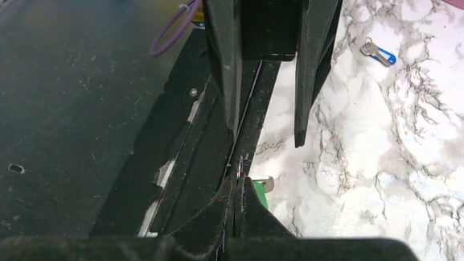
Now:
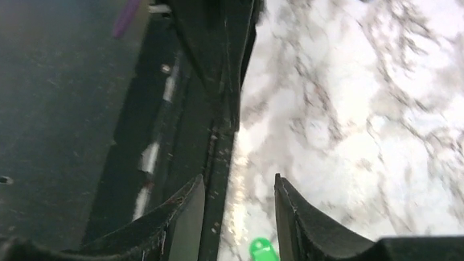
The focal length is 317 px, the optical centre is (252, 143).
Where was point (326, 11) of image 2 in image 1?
[349, 68]
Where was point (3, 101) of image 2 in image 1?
[31, 92]
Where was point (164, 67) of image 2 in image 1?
[193, 91]
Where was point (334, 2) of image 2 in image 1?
[359, 61]
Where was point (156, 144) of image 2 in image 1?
[173, 162]
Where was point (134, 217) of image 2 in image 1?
[142, 228]
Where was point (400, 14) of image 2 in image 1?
[417, 83]
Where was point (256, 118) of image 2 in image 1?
[271, 155]
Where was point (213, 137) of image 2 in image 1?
[228, 164]
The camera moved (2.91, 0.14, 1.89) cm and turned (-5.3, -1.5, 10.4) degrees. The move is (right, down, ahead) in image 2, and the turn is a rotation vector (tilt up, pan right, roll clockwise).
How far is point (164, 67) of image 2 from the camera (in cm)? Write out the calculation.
Same point in image 1: (193, 91)
Lens distortion: small
With the camera's turn undone = (193, 91) rotated by (5.3, 1.5, -10.4) degrees = (189, 72)
Disparity in x = 189 - 164 = 25 px
Pixels from centre = 189 - 252 = -63 px
Depth = (focal length * move right - pixels from centre * move ahead) / disparity = (317 * 2.91 - (-63) * 1.89) / 25 = (922.47 - (-119.07)) / 25 = 1041.54 / 25 = 41.7 cm
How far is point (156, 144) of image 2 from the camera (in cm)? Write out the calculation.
Same point in image 1: (173, 162)
Lens distortion: small
With the camera's turn undone = (173, 162) rotated by (5.3, 1.5, -10.4) degrees = (184, 146)
Disparity in x = 184 - 156 = 28 px
Pixels from centre = 184 - 252 = -68 px
Depth = (focal length * move right - pixels from centre * move ahead) / disparity = (317 * 2.91 - (-68) * 1.89) / 28 = (922.47 - (-128.52)) / 28 = 1050.99 / 28 = 37.5 cm
